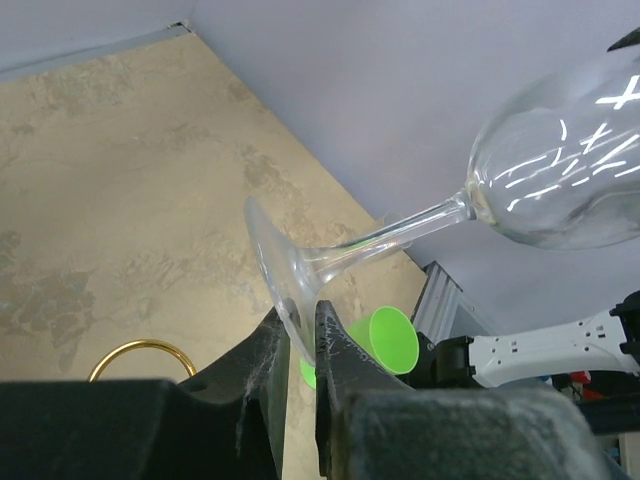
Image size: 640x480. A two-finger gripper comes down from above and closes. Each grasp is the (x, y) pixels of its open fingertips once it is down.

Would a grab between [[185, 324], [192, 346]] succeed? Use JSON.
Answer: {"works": false, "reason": "misses"}

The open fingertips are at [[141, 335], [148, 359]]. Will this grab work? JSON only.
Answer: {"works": true}

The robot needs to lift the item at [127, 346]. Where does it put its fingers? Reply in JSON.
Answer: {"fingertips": [[140, 333], [142, 359]]}

